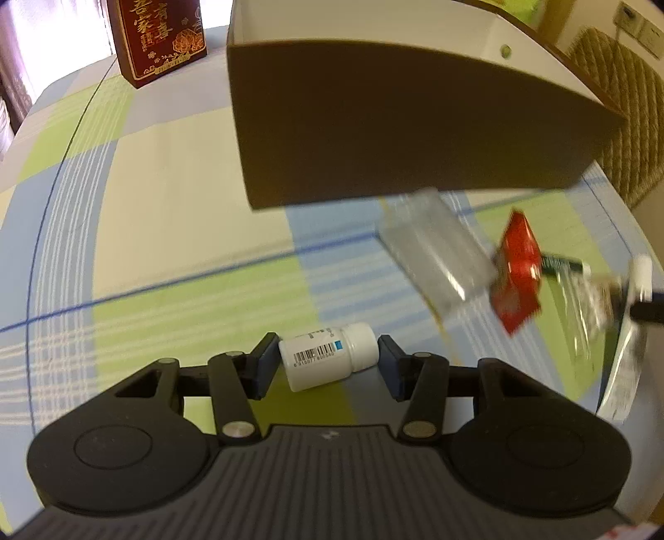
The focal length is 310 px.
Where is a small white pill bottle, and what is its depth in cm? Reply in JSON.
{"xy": [326, 355], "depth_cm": 13.8}
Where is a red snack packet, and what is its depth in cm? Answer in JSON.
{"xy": [513, 295], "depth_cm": 16.1}
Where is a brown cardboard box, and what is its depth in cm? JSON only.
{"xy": [356, 98], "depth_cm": 13.3}
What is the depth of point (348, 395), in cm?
15.3
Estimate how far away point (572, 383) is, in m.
0.162
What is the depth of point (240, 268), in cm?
18.0
